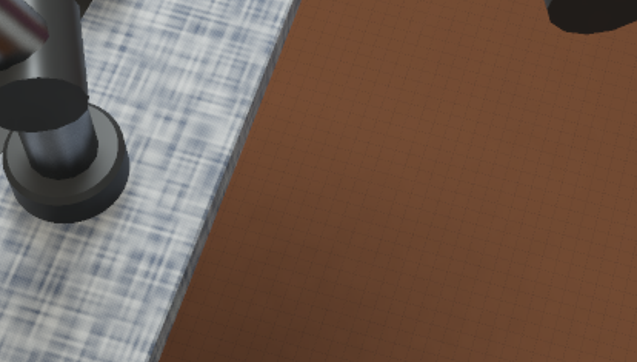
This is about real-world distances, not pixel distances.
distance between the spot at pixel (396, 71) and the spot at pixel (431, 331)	0.40 m.
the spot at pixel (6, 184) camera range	1.03 m.
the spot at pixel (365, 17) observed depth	2.13 m.
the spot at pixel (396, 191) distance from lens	2.00 m.
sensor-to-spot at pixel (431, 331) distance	1.90 m.
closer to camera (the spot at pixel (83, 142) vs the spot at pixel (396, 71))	The spot at pixel (83, 142).
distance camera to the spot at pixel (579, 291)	1.92 m.
